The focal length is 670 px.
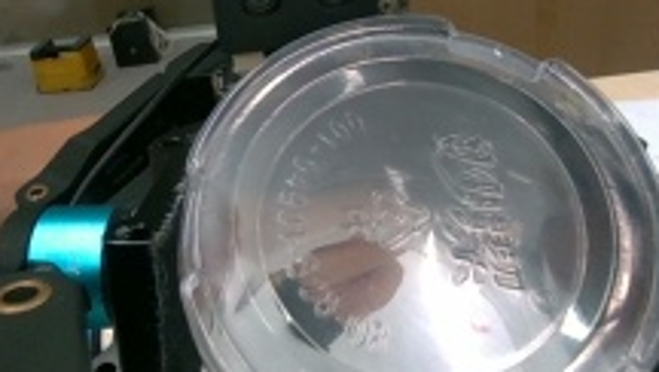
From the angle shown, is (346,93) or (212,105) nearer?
(346,93)

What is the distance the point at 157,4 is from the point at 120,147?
2555mm

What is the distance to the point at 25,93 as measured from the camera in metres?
2.46

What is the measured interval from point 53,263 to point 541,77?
0.223ft

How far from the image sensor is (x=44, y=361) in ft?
0.20

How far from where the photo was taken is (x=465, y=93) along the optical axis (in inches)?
3.52

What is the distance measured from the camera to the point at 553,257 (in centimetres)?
8.6

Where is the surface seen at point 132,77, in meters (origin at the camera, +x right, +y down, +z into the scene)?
(-0.753, -0.417, 2.506)

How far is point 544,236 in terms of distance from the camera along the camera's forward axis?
0.09 meters

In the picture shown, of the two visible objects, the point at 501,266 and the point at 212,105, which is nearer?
the point at 501,266

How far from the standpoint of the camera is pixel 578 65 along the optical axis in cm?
192.6

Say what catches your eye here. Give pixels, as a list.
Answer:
- clear cup [422, 233]

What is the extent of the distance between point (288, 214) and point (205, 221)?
1.1 cm

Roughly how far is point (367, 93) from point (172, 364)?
0.146 ft

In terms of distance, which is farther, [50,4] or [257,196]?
[50,4]

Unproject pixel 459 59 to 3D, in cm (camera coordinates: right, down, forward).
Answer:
(1.8, -1.7, 8.9)

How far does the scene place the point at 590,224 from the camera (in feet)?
0.28

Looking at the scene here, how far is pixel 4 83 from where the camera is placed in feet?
8.38
